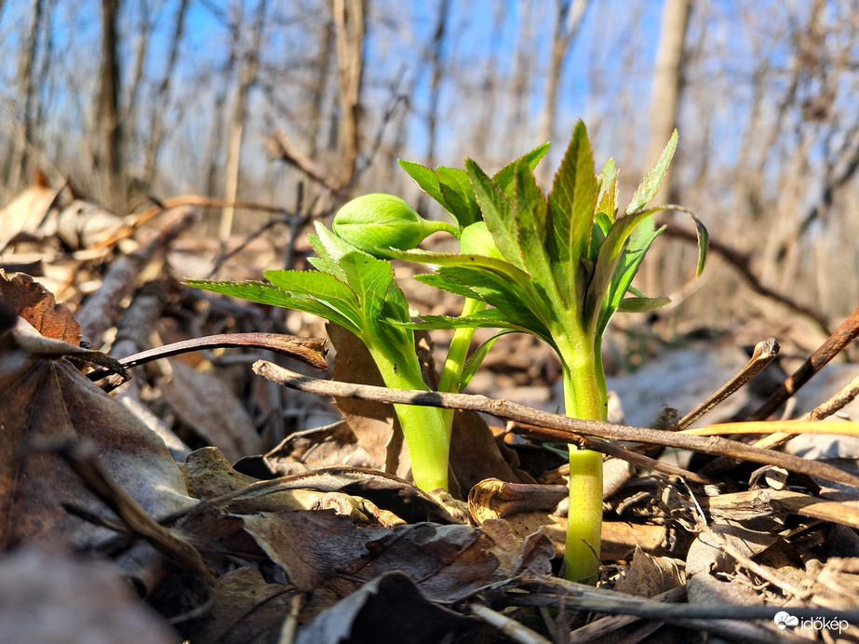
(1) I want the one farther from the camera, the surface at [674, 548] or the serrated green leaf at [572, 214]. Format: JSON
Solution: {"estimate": "surface at [674, 548]"}
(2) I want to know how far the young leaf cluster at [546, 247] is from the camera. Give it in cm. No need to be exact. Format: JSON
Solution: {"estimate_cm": 19}
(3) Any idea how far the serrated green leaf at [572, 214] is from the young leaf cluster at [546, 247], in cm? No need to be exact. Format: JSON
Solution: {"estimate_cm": 1}
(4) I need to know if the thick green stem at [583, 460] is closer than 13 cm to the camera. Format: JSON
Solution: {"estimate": false}
